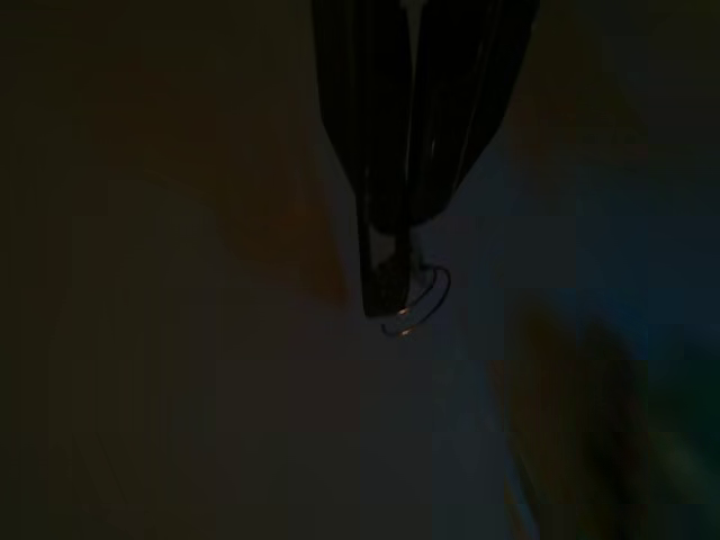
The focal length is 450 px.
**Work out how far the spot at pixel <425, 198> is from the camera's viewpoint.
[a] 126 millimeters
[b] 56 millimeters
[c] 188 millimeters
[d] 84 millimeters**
d

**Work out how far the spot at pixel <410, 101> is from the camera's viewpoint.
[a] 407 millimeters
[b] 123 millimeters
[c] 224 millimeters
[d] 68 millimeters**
d

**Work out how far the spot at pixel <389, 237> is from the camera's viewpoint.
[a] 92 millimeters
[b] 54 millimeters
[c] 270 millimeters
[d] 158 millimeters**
a

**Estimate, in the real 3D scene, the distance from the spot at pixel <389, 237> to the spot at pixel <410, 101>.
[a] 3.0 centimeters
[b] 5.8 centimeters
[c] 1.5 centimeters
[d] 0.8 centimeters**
a

